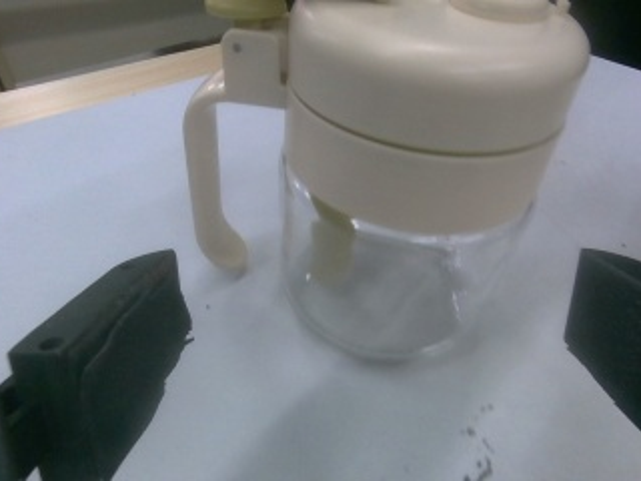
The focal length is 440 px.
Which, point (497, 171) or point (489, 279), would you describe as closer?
point (497, 171)

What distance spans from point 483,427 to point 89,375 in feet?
0.435

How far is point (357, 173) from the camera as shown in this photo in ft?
0.354

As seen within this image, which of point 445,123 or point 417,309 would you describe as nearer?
point 445,123

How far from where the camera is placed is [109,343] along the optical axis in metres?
0.068

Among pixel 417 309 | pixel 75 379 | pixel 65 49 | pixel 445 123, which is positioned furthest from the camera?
pixel 65 49

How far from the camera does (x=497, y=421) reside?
151mm

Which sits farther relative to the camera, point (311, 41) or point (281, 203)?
point (281, 203)

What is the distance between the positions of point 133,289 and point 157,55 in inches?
59.38

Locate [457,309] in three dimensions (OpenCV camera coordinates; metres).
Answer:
(0.059, 0.030, 0.186)

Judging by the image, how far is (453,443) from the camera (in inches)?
5.70

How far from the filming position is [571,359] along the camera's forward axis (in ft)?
0.560

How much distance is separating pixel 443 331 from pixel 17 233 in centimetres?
19.7

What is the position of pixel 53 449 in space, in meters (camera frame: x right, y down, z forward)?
(-0.038, 0.030, 0.063)

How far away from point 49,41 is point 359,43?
4.631 feet

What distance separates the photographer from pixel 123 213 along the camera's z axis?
0.218 metres

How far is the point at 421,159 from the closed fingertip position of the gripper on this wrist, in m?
0.031

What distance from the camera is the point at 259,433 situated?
0.144 meters

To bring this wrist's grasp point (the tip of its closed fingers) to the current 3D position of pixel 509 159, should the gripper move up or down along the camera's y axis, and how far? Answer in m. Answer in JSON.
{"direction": "up", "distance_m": 0.027}

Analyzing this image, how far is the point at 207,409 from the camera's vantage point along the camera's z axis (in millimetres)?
149

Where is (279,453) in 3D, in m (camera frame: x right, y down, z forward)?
(-0.013, 0.069, 0.140)

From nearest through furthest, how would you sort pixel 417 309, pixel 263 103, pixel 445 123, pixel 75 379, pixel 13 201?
pixel 75 379 < pixel 445 123 < pixel 263 103 < pixel 417 309 < pixel 13 201

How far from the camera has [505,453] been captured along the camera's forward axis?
0.143 meters

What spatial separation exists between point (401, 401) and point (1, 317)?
0.156m

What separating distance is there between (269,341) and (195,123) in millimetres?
85

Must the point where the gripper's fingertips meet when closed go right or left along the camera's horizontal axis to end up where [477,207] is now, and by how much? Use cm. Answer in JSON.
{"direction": "right", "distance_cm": 2.8}

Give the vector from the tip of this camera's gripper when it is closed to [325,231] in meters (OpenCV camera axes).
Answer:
(-0.011, -0.010, 0.021)
